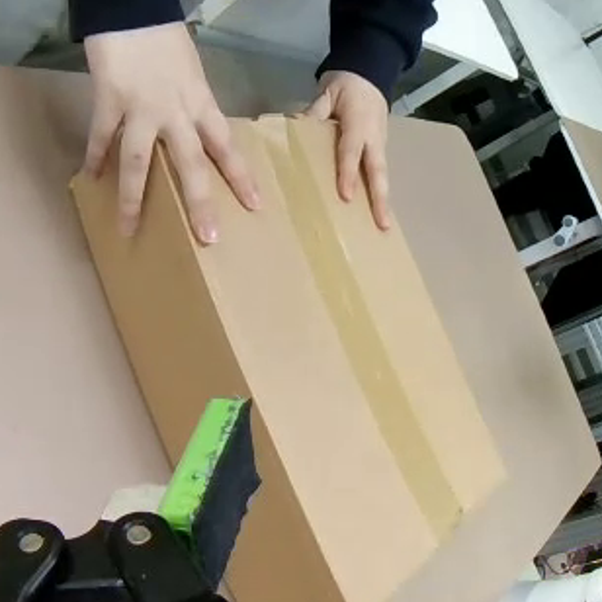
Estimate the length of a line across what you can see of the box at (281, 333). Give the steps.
Real size ~ 30.2 cm
Edges: (214, 175), (392, 592)
Size in pixels = sqrt((392 - 214)**2 + (592 - 175)**2) = 453 px
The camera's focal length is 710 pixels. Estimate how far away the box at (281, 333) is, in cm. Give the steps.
Depth = focal length * real size / size in pixels = 710 * 30.2 / 453 = 47.3 cm
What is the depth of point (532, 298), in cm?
108.4
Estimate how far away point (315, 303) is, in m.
0.50
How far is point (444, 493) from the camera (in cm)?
52.2
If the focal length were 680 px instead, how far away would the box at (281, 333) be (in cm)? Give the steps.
Depth = focal length * real size / size in pixels = 680 * 30.2 / 453 = 45.3 cm
